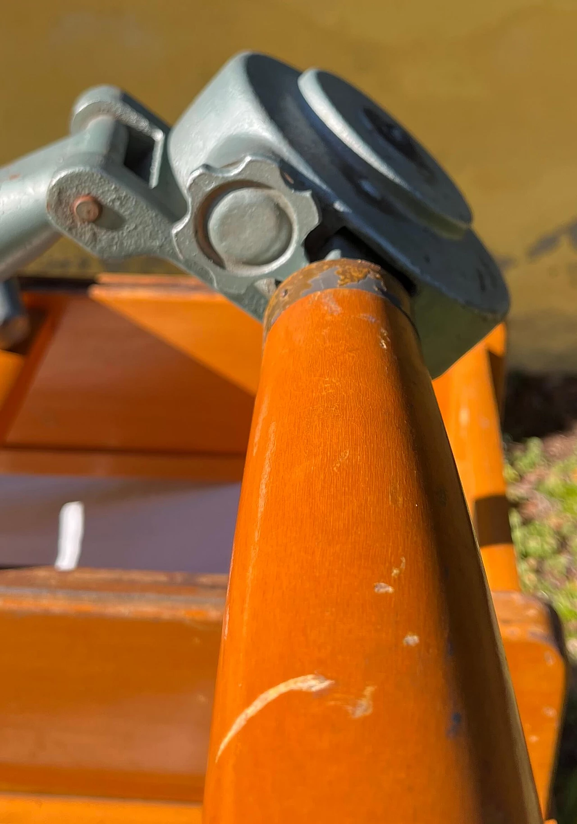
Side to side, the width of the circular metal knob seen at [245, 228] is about 0.053 m.
